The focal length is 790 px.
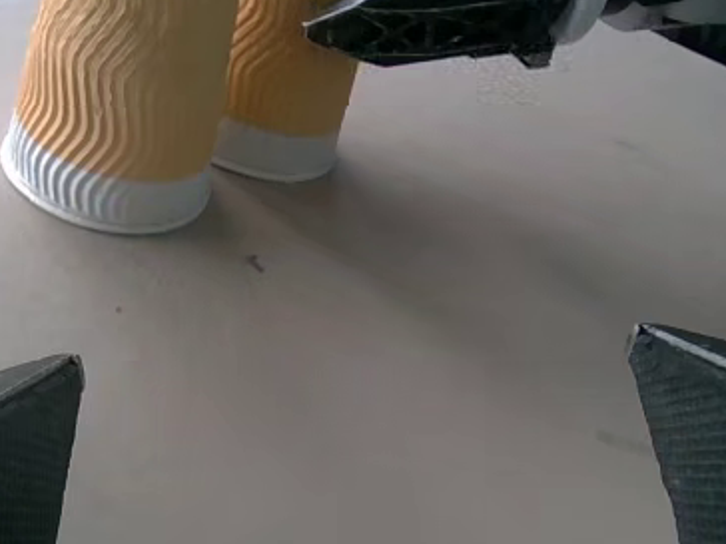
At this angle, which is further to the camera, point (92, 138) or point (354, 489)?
point (92, 138)

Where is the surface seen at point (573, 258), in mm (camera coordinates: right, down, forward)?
(86, -5, 338)

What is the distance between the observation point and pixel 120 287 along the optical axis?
0.729 ft

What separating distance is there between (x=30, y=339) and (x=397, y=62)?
0.508 ft

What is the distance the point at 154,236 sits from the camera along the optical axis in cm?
24.7

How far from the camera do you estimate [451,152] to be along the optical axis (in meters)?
0.381

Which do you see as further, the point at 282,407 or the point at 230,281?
the point at 230,281

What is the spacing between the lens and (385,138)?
36.7 centimetres

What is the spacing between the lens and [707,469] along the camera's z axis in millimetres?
86

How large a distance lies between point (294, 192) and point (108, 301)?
0.338 ft

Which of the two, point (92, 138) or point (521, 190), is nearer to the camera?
point (92, 138)

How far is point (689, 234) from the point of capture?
40.3cm

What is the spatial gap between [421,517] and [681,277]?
21.3 centimetres

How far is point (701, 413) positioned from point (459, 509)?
0.409 feet

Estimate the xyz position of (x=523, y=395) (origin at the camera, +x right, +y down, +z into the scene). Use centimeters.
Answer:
(5.0, 3.9, 25.2)

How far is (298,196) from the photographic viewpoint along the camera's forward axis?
300 millimetres

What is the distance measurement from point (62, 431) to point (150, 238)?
16.3cm

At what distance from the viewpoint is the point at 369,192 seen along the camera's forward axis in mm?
321

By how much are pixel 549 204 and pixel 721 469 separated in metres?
0.296

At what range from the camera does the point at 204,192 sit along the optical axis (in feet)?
0.874

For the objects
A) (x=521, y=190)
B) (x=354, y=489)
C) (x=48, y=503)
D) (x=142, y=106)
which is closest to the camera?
(x=48, y=503)

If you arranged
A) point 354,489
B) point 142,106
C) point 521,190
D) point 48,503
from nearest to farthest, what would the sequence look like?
1. point 48,503
2. point 354,489
3. point 142,106
4. point 521,190

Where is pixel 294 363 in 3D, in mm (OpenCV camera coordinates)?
(-20, 26, 223)
